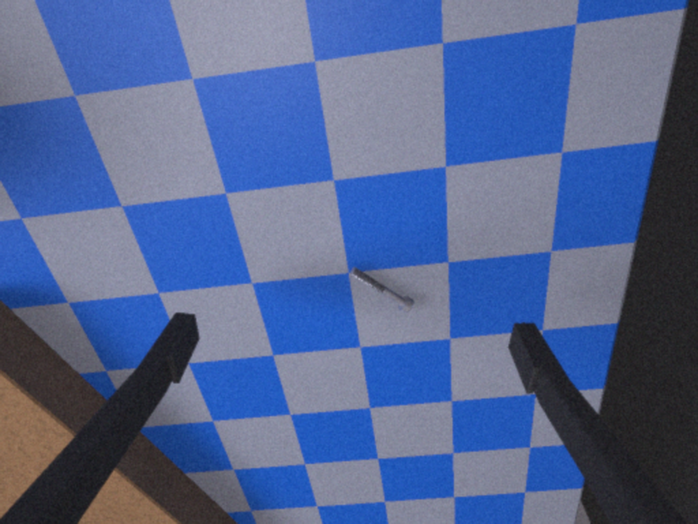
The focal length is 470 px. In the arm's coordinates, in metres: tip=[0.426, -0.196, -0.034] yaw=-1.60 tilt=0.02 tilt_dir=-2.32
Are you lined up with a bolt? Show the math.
Bolt: at (400, 300)
Spot straight below the gripper: (353, 285)
Gap right in the image ≈ 0.017 m
Gap up in the image ≈ -0.004 m
Image right, in the arm's axes = (cos(yaw), sin(yaw)) = (cos(-1.60), sin(-1.60)) = (-0.029, -1.000)
Image up, in the arm's axes = (-sin(yaw), cos(yaw)) = (1.000, -0.029)
Move = gap right × image right + gap up × image up = 0.017 × (-0.029, -1.000) + (-0.004) × (1.000, -0.029) = (-0.004, -0.017) m
Goal = tip + move = (0.426, -0.196) + (-0.004, -0.017) = (0.422, -0.213) m
Distance to move = √((-0.004)² + (-0.017)²) = 0.017 m
Lined up (within 0.02 m)? 0.017 < 0.02, so yes
